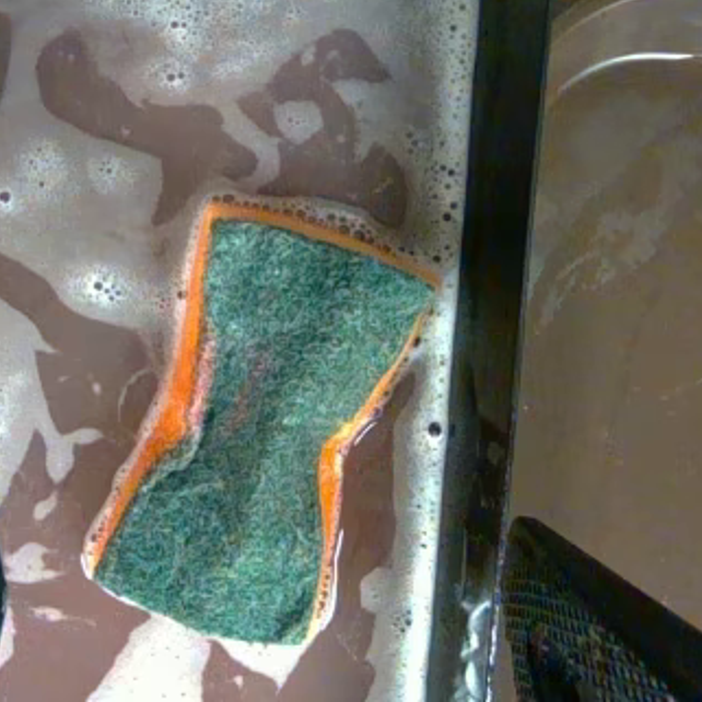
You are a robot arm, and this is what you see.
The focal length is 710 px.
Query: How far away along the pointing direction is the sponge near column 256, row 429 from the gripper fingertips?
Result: 5.8 centimetres
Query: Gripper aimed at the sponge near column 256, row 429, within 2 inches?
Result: Yes
